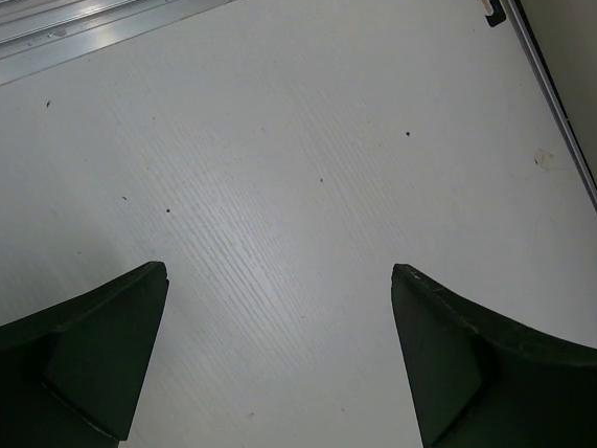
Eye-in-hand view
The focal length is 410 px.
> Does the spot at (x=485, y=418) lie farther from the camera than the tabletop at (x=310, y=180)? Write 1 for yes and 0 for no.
0
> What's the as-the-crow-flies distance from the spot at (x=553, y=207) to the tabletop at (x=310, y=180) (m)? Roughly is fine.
That's roughly 0.31 meters.
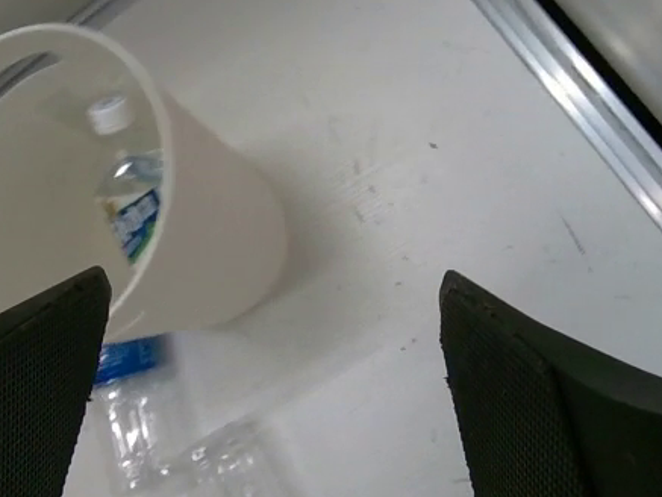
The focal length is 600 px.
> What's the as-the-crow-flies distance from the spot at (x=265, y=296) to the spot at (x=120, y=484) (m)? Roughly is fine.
That's roughly 0.22 meters.
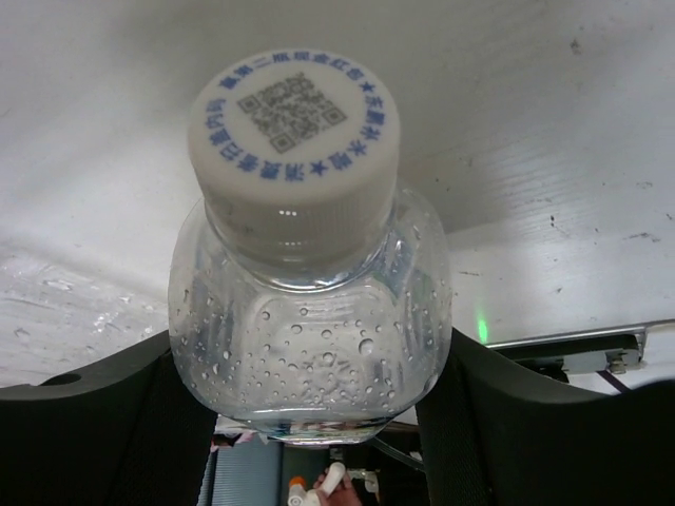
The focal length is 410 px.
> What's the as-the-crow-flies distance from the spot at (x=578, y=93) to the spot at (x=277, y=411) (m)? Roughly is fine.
That's roughly 0.10 meters.
